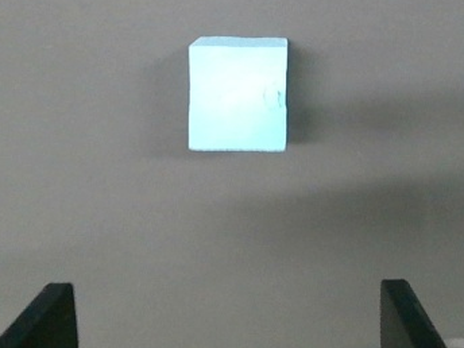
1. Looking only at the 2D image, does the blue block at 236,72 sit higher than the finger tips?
yes
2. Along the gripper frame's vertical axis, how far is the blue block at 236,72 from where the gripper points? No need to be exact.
up: 3 in
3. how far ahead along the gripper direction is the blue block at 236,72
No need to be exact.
6 in
